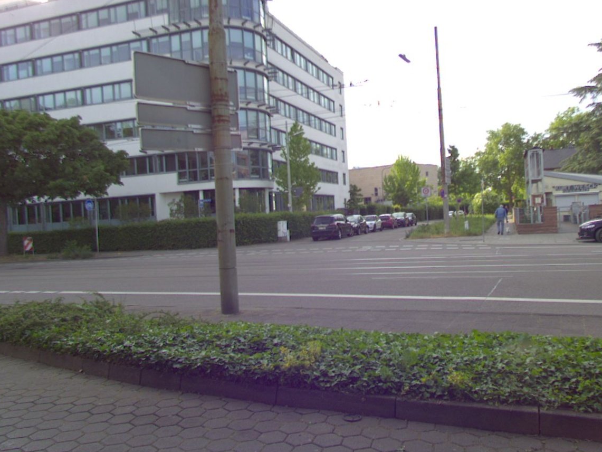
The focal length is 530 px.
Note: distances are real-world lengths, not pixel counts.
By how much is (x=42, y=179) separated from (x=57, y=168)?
4.43 ft

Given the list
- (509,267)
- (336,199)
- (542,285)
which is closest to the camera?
(542,285)

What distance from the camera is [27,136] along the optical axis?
3041cm

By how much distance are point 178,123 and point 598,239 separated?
66.7 ft

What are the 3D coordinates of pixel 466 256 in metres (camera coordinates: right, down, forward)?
(5.92, 1.07, 18.45)

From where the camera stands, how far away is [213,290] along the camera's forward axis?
13660 millimetres

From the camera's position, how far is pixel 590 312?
324 inches

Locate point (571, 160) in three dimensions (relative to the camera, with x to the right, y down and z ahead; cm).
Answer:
(3883, -909, 7322)

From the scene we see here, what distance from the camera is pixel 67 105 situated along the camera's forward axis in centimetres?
4659

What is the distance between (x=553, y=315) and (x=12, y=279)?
2035 cm

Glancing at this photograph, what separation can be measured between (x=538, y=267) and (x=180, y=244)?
2377cm

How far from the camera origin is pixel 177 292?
45.5 feet

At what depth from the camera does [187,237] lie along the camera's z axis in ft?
108

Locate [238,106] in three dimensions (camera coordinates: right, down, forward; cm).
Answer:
(-115, -217, 993)

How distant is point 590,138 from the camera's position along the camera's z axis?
2755 inches

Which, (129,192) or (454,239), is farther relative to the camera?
(129,192)

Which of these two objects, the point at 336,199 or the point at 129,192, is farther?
the point at 336,199

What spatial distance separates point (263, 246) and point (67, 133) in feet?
43.0

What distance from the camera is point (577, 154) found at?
72.9m

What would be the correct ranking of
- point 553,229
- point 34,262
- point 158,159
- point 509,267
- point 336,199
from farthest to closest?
point 336,199
point 158,159
point 34,262
point 553,229
point 509,267

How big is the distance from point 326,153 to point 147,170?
28.1 meters

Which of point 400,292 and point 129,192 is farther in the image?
point 129,192

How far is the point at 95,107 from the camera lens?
45.4m
